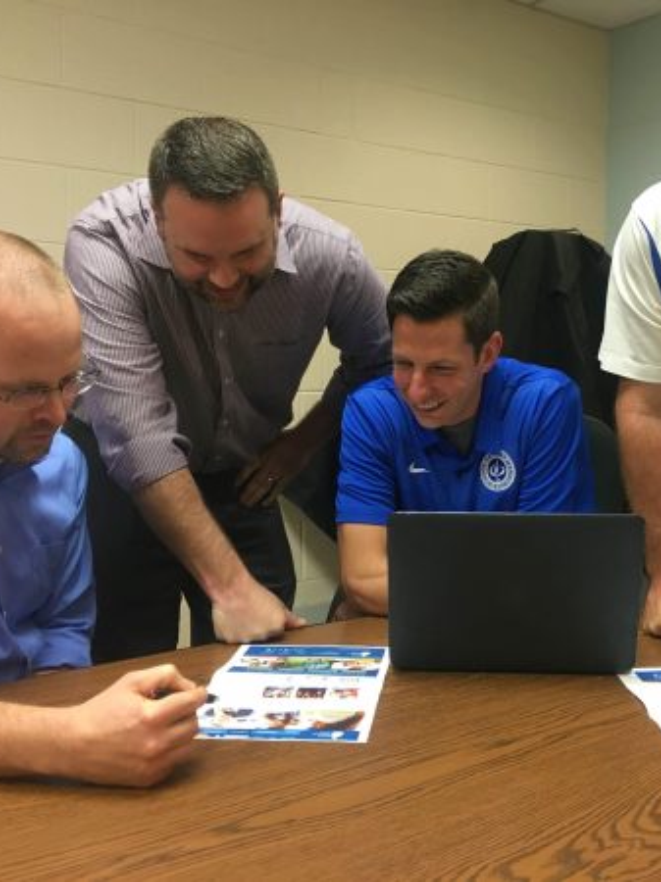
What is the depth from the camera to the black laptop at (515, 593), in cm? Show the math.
Edge pixels: (387, 593), (644, 593)
True size parallel to the image plane: about 34.2 cm
Size in pixels = 644 - 387 = 257 px
Focal length: about 960 px
Distance = focal length * true size / size in pixels = 960 * 34.2 / 257 = 127.8 cm
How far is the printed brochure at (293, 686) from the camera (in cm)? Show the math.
Edge pixels: (206, 690), (382, 693)
True size parallel to the image plane: about 22.7 cm
Size in pixels = sqrt((382 - 206)^2 + (693 - 690)^2) = 176 px
Distance = focal length * true size / size in pixels = 960 * 22.7 / 176 = 123.8 cm
